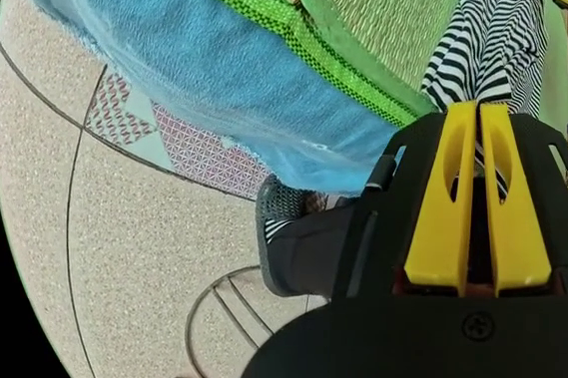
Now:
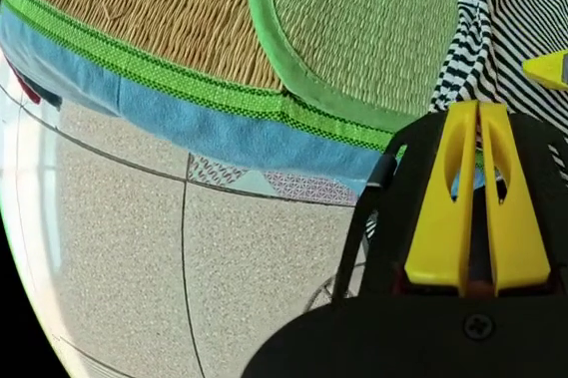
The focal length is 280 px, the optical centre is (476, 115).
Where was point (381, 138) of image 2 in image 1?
[375, 96]
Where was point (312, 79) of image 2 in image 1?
[330, 4]
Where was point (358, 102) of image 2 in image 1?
[363, 48]
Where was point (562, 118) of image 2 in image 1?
hidden
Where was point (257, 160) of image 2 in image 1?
[214, 87]
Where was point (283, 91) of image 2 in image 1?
[296, 3]
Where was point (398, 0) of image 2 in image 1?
out of view
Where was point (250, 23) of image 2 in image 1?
out of view
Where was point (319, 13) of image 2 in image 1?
out of view
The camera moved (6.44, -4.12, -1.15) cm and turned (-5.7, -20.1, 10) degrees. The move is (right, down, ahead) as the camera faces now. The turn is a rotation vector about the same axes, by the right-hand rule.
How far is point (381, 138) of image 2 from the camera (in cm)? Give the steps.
In image 1: (375, 96)
Lens distortion: small
Corrected for the turn = (375, 96) rotated by (5.7, 20.1, -10) degrees = (472, 78)
Disparity in x = 472 - 381 = 91 px
Pixels from centre = 472 - 476 = -4 px
Depth = (focal length * move right - pixels from centre * move ahead) / disparity = (280 * 6.44 - (-4) * (-1.15)) / 91 = (1803.2 - 4.6) / 91 = 1798.6 / 91 = 19.8 cm
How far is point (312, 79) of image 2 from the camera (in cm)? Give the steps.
In image 1: (330, 4)
Lens distortion: too large to triangulate
Depth ≈ 16.2 cm
